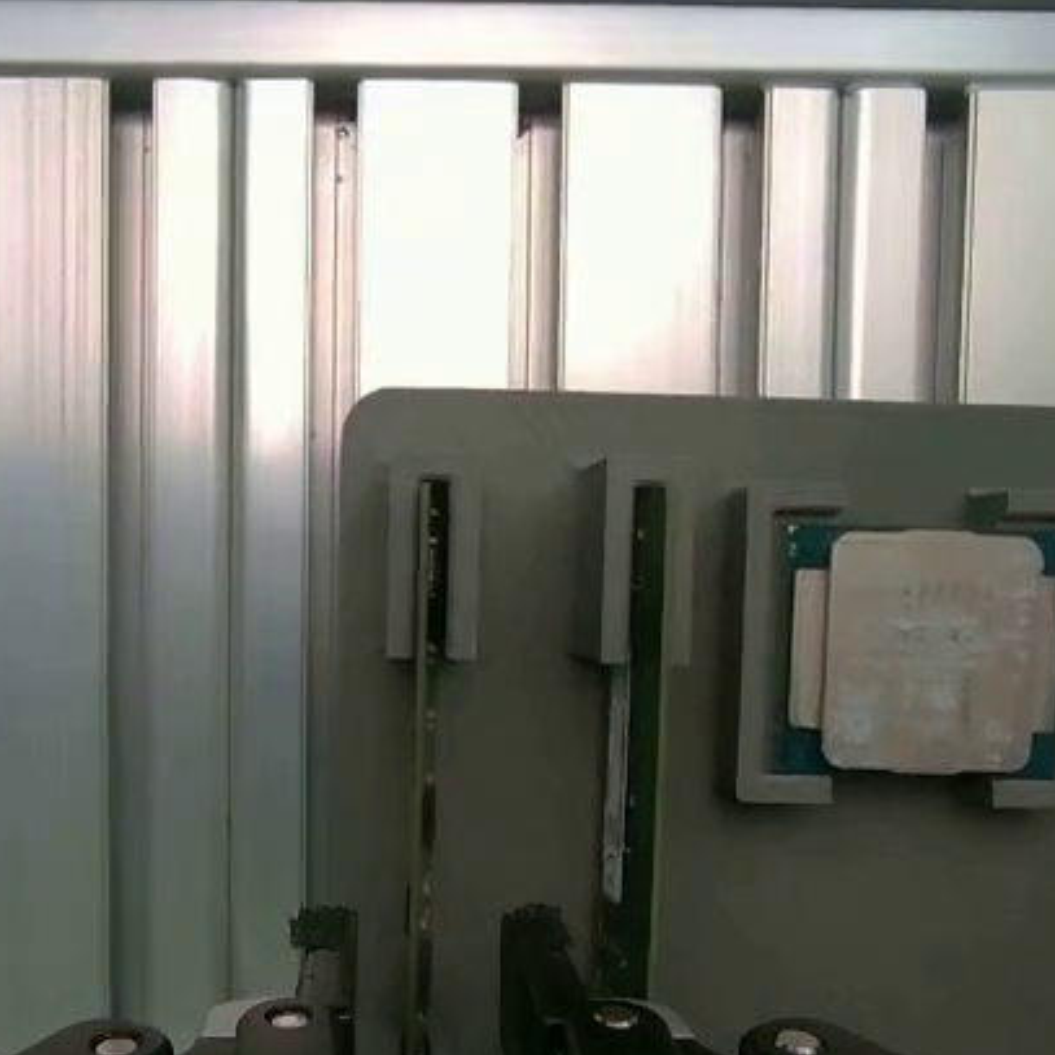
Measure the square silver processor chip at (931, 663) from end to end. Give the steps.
Actual size ≈ 4.3 cm
Opposite edges: (927, 774), (937, 533)
Apparent size = √((937 - 927)² + (774 - 533)²) = 241 px
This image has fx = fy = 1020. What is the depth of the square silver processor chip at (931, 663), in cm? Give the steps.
Distance from the camera = focal length × actual size / apparent size = 1020 × 4.3 / 241 = 18.2 cm
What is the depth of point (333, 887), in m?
0.198
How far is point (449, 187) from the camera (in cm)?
19.9
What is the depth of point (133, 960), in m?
0.205
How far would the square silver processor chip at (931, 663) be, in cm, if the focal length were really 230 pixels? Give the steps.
Distance from the camera = focal length × actual size / apparent size = 230 × 4.3 / 241 = 4.1 cm
